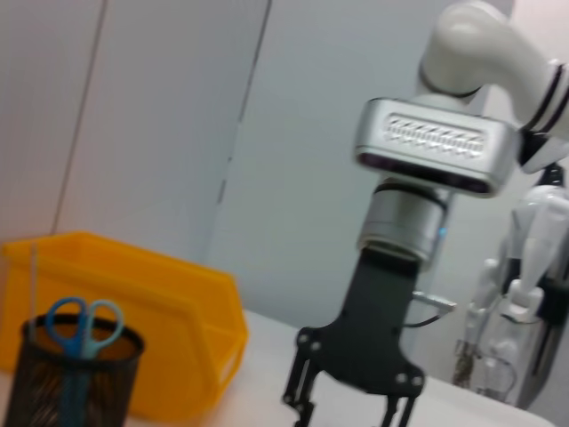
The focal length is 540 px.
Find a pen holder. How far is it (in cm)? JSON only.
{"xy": [60, 390], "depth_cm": 34.0}
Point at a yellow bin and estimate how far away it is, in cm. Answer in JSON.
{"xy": [182, 304], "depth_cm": 45.9}
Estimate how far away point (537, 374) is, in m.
1.869
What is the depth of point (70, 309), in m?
0.477
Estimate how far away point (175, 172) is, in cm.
77.8
